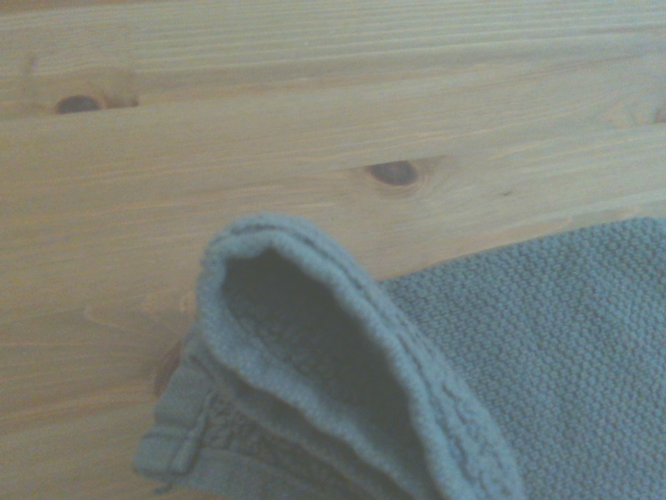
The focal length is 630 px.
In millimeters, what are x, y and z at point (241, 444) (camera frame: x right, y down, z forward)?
(-33, 71, 239)

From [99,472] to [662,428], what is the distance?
24.4 cm

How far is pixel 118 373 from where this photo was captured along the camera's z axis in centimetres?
27.0

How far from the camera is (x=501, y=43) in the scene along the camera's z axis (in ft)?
1.186

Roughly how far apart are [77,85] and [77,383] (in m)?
0.141

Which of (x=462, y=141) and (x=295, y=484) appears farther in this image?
(x=462, y=141)

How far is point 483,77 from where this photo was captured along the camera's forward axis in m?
0.351

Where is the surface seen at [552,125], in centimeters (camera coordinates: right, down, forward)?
(12.3, -7.3, 35.0)

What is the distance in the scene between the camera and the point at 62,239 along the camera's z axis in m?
0.282

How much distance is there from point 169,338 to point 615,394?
20.2cm

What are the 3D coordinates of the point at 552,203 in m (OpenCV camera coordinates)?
(0.118, -0.029, 0.336)

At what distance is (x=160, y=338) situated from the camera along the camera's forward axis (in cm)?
27.7

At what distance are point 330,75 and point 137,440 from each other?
0.661 feet

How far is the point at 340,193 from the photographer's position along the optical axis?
0.314m

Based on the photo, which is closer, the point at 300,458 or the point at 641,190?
the point at 300,458

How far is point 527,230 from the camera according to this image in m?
0.328

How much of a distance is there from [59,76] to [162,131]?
0.055 meters

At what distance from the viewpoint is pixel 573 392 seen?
0.285 metres

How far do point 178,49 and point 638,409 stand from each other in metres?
0.279

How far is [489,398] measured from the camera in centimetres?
27.7

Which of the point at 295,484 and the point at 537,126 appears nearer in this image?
the point at 295,484
